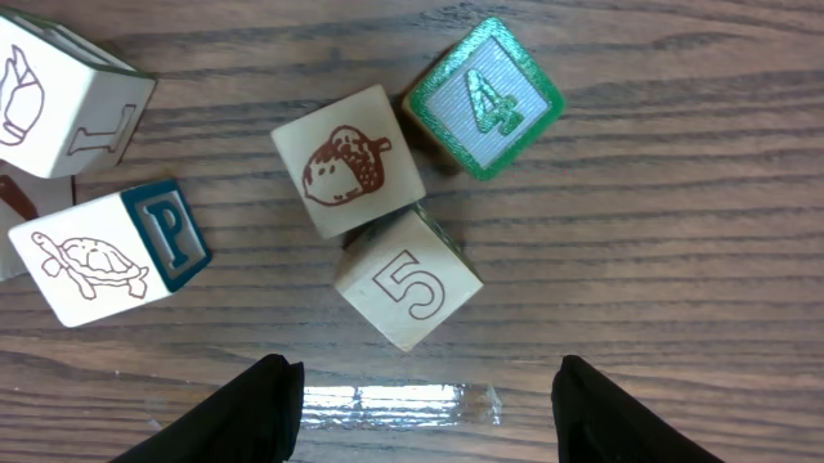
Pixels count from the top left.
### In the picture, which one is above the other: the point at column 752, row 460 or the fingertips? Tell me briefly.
The fingertips appear above the point at column 752, row 460 in the picture.

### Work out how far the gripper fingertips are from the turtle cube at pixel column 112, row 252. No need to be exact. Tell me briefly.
Around 0.08 metres, I'd say.

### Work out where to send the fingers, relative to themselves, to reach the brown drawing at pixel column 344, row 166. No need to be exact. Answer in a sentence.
The fingertips need to go 0.02 metres left, 0.04 metres up and 0.03 metres forward.

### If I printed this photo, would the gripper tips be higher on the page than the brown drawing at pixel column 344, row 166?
No.

